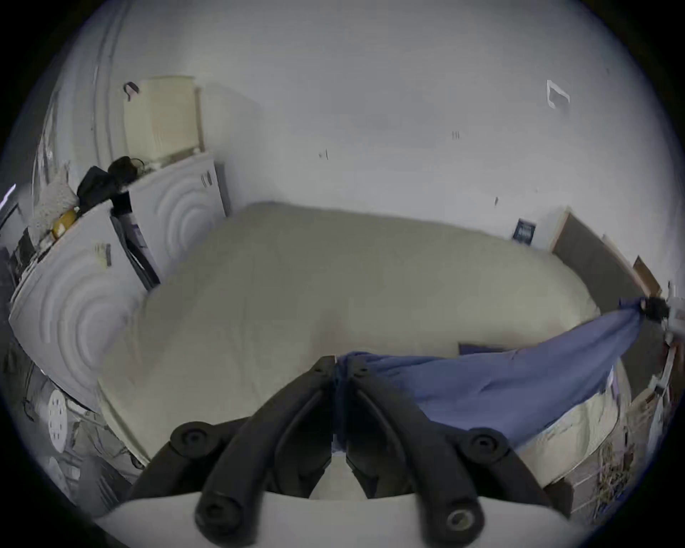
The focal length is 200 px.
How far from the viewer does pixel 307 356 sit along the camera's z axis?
400 millimetres

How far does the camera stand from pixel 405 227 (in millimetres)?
899

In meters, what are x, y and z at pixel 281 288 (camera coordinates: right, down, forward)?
(-0.171, 0.037, 0.547)

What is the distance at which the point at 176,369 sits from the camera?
32.9cm

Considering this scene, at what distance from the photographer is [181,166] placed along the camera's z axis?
624 millimetres

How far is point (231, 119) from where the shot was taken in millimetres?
785

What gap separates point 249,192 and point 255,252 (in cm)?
62.7

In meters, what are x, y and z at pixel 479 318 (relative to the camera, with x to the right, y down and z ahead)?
(0.390, 0.126, 0.487)

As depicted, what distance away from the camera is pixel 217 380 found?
1.091ft

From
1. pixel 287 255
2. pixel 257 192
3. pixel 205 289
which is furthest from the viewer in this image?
pixel 257 192

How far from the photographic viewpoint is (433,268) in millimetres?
656

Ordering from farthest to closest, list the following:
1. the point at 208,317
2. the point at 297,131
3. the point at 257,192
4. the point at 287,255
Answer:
the point at 257,192 > the point at 297,131 > the point at 287,255 > the point at 208,317

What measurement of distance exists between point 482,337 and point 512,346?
10.7 cm

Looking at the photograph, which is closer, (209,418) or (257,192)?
(209,418)

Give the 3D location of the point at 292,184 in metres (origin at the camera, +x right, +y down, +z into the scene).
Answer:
(-0.279, -0.497, 1.019)

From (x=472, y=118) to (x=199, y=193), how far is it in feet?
4.558

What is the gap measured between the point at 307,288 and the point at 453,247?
63.4 centimetres

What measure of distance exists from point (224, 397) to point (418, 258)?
0.703 metres

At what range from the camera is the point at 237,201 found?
3.657ft

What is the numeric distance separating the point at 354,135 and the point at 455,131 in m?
0.499

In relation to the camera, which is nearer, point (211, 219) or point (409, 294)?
point (409, 294)

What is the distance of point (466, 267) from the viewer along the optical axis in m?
0.671

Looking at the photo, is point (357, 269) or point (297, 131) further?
point (297, 131)
